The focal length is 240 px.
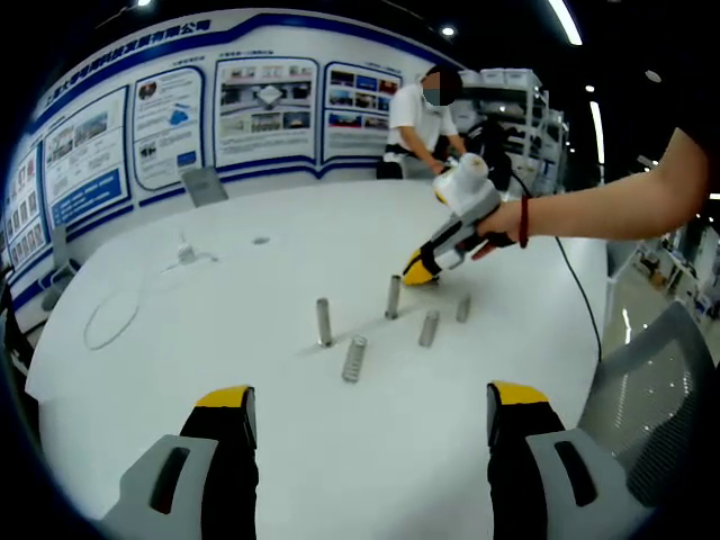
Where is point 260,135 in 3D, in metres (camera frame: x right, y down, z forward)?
(-0.936, -1.230, 1.675)

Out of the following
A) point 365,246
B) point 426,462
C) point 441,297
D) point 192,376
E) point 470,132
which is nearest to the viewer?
point 426,462

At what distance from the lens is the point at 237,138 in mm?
1574

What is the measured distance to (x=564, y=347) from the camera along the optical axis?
0.783 ft

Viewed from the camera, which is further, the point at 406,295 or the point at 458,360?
the point at 406,295

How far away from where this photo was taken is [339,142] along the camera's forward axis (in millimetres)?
2136

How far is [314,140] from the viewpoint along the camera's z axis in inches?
78.03

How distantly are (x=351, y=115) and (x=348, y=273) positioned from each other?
2.337 metres

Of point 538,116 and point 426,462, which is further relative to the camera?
point 538,116

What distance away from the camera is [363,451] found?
0.152 meters

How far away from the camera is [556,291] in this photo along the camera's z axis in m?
0.357

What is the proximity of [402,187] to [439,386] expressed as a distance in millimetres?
1055

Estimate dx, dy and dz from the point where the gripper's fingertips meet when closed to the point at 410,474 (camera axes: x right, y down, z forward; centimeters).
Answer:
(2.9, 9.3, 1.9)

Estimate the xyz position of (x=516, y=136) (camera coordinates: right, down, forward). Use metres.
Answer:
(1.413, -1.320, 1.647)

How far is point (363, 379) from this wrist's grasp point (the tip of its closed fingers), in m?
0.110

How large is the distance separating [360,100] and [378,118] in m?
0.307

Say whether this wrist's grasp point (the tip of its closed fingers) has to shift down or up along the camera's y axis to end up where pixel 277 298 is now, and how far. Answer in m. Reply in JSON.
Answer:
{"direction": "up", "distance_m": 0.027}

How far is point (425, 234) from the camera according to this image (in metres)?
0.555

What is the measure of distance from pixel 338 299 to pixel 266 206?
23.02 inches

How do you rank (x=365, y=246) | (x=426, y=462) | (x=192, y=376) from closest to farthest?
(x=426, y=462), (x=192, y=376), (x=365, y=246)

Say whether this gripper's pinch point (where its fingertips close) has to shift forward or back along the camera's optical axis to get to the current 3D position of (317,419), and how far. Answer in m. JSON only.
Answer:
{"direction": "forward", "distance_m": 0.061}

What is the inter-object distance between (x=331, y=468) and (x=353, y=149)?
2.601m

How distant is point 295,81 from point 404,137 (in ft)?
4.240

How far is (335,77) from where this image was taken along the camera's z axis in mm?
1720

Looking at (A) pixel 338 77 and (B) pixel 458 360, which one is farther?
(A) pixel 338 77

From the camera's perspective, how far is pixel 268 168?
73.90 inches

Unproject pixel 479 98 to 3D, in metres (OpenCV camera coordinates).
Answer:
(1.320, -2.089, 1.998)
